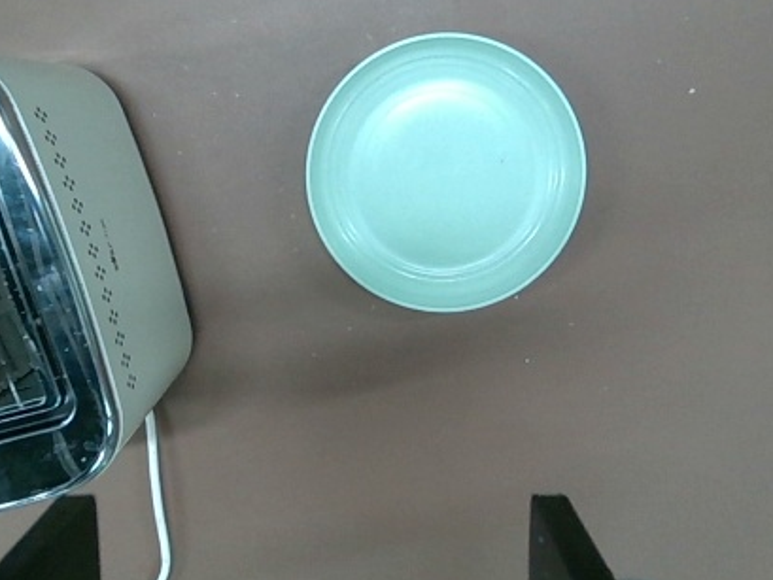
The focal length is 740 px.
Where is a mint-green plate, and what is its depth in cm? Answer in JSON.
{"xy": [446, 169], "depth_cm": 53.9}
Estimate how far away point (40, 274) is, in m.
0.376
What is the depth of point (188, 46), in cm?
53.4
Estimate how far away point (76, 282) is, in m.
0.387
